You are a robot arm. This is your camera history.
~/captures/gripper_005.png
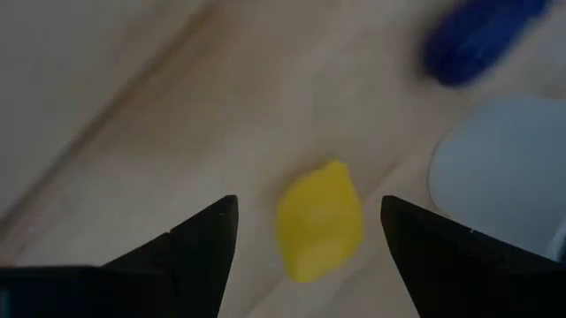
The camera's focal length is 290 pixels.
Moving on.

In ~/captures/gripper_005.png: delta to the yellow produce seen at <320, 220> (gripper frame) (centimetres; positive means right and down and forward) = 1.0, 3.0, 4.3
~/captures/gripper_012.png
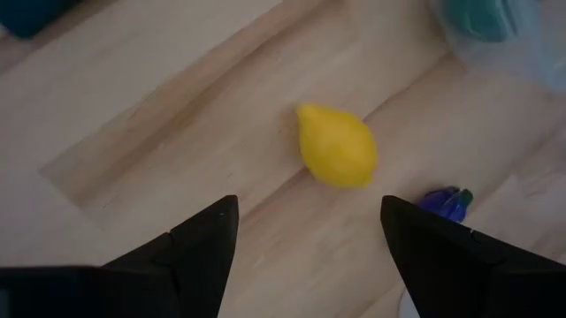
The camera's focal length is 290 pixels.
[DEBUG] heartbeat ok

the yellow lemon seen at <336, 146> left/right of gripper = right
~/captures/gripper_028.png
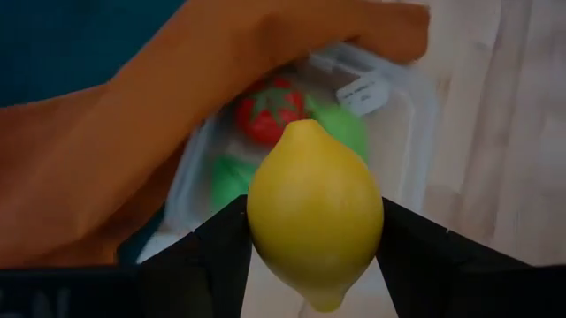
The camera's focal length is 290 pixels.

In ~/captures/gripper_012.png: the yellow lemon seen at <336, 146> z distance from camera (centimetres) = 16.6
